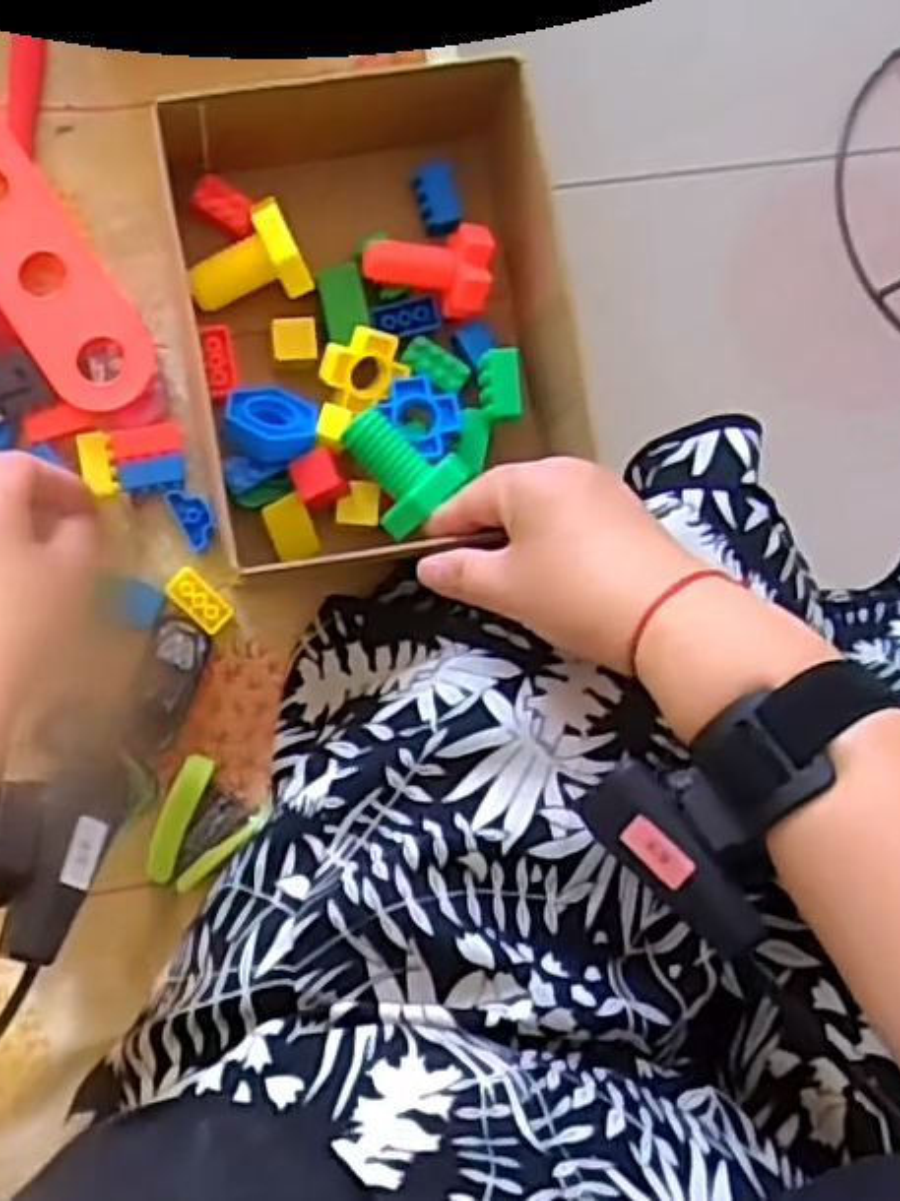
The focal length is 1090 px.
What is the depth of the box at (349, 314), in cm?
50.9
